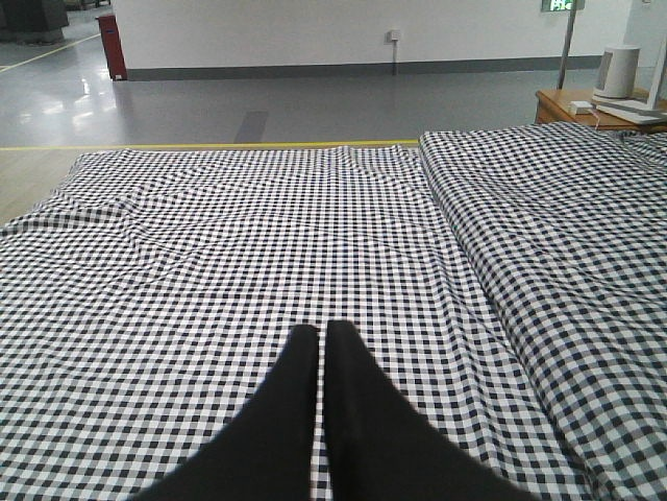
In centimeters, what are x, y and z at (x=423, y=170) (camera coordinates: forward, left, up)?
(135.8, -27.1, 15.5)

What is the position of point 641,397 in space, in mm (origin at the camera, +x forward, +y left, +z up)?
(563, -346, -180)

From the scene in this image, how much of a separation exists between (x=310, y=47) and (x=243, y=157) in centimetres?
332.3

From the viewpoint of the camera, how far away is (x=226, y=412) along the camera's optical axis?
66.8cm

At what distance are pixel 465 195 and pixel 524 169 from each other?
7.73 inches

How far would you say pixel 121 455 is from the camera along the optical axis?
2.032 ft

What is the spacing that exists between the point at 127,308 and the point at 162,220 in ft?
1.041

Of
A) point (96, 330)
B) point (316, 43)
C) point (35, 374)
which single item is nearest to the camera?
point (35, 374)

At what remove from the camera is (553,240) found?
0.882m

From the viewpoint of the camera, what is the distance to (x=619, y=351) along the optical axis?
62.7 centimetres

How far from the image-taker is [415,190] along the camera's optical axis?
124.8cm

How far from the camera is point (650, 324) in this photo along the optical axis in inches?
26.26

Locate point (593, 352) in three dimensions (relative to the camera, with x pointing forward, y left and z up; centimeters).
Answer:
(63.1, -32.9, -14.7)

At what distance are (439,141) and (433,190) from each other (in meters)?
0.212

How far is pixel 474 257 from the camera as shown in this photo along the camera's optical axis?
3.036 ft

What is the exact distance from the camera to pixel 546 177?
1.124m

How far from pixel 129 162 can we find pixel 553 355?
1220 millimetres

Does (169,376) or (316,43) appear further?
(316,43)

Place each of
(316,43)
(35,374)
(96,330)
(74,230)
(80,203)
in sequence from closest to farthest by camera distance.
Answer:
(35,374), (96,330), (74,230), (80,203), (316,43)

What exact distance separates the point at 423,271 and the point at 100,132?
120.39 inches

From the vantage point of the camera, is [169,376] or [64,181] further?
[64,181]

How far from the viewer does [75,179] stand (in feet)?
4.596

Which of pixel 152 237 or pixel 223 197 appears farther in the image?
pixel 223 197
